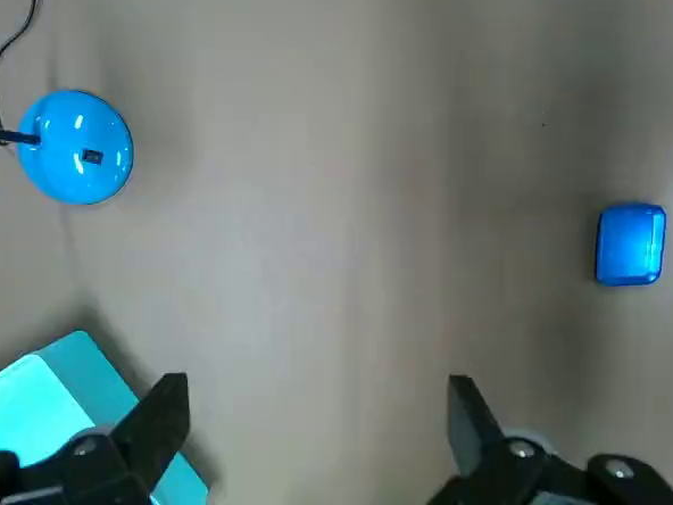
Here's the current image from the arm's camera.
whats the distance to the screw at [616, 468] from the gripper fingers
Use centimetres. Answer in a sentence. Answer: That's about 9.3 cm.
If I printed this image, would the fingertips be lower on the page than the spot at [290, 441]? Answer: No.
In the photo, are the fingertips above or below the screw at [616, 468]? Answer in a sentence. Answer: In the photo, the fingertips are above the screw at [616, 468].
